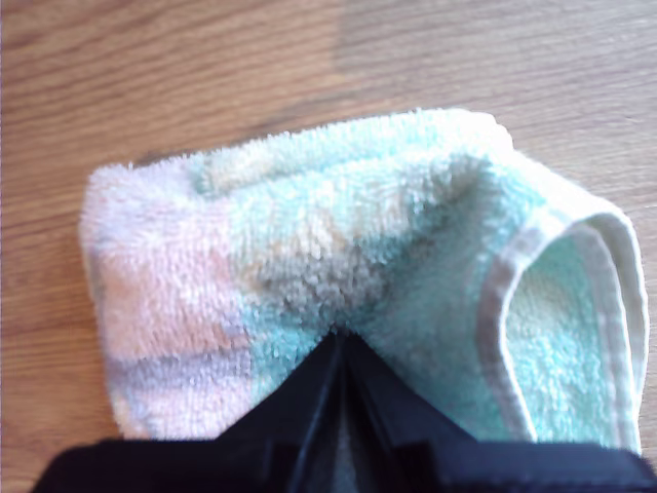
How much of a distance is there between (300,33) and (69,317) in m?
0.10

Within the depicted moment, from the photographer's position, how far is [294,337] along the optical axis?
0.418 ft

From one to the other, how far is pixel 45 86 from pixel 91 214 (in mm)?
38

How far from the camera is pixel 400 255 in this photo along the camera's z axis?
12.3 centimetres

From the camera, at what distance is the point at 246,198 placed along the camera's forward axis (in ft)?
0.42

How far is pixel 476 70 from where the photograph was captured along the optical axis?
5.01 inches

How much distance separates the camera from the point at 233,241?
0.12 meters

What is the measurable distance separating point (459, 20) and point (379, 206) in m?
0.06

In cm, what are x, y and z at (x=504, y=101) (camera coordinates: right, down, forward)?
(4.6, -4.1, 12.8)

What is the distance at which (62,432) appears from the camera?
0.466 ft

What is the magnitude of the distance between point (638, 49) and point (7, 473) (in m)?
0.22

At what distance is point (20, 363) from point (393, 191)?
12.2cm

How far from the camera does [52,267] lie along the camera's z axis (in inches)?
5.35

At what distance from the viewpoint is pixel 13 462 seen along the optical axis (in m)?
0.14

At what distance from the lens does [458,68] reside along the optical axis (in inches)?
5.01

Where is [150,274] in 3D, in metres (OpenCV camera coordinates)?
(-0.048, 0.007, 0.122)

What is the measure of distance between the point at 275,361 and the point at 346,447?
0.03m

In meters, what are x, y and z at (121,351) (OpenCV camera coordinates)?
(-0.058, 0.028, 0.128)
